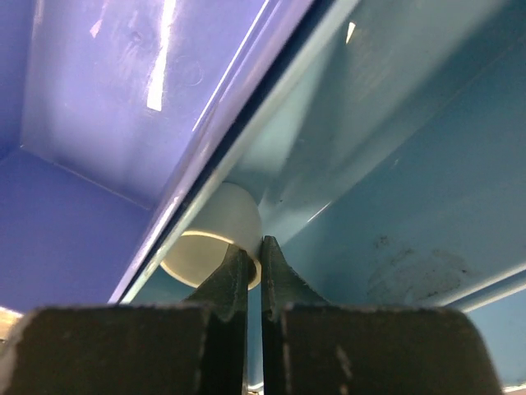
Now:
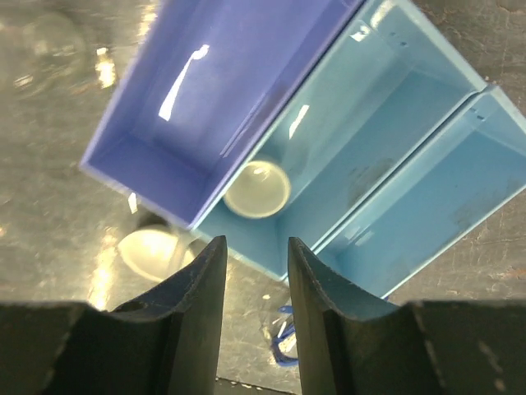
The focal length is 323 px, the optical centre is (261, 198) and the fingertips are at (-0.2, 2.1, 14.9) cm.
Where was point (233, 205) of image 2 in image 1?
[177, 276]
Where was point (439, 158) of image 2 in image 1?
out of view
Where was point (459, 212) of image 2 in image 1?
out of view
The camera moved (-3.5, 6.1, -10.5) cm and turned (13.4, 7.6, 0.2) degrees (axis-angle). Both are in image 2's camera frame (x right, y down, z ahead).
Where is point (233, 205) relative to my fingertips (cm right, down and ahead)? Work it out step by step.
In image 1: (177, 276)
Lens distortion: small
With the camera's turn undone = (177, 276) rotated by (-13.4, -7.6, -0.2) degrees = (119, 369)
Parallax in y = 369 − 205 = 164 px
Pixels from centre = 369 − 198 = 171 px
Depth = (focal length × move down − pixels from centre × move ahead) / parallax = (323 × 6.1 − 171 × (-10.5)) / 164 = (1970.3 − (-1795.5)) / 164 = 3765.8 / 164 = 23.0 cm
Right of the camera = (x − centre x) × depth / focal length = (233 − 261) × 23.0 / 323 = -2.0 cm
Down from the camera = (y − centre y) × depth / focal length = (205 − 198) × 23.0 / 323 = 0.5 cm
Offset = (right, down, depth) − fingertips = (-2.0, 0.5, 23.0) − (-0.2, 2.1, 14.9) = (-1.8, -1.6, 8.1) cm
If I closed now, would that point be between the fingertips? no
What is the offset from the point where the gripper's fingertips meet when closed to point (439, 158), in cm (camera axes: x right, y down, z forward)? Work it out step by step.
In image 1: out of view, so can't triangulate
Estimated depth ≈ 25.7 cm
Right of the camera = (x − centre x) × depth / focal length = (439 − 261) × 25.7 / 323 = 14.2 cm
Down from the camera = (y − centre y) × depth / focal length = (158 − 198) × 25.7 / 323 = -3.2 cm
Offset = (right, down, depth) − fingertips = (14.2, -3.2, 25.7) − (-0.2, 2.1, 14.9) = (14.4, -5.3, 10.8) cm
If I closed now, would that point be between the fingertips? no
